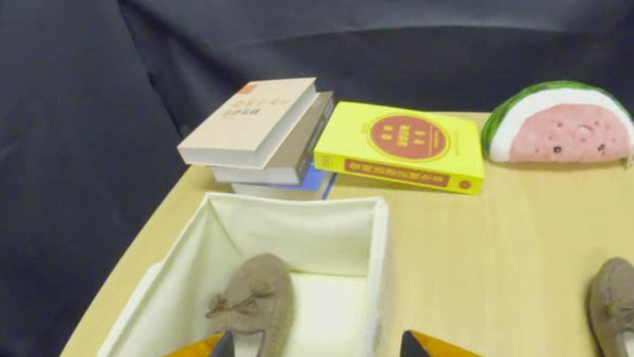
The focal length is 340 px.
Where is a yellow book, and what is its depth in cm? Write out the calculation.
Pixel: (403, 145)
Edge pixels: (323, 132), (482, 159)
Apparent size = sqrt((482 - 323)**2 + (159 - 132)**2) = 161 px
True size ~ 26.5 cm
Depth = focal length * true size / apparent size = 340 * 26.5 / 161 = 56.0 cm
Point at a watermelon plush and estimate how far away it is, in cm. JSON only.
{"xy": [559, 126], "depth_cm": 45.6}
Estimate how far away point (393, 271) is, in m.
0.42
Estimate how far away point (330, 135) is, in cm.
55.8
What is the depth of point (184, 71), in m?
0.88
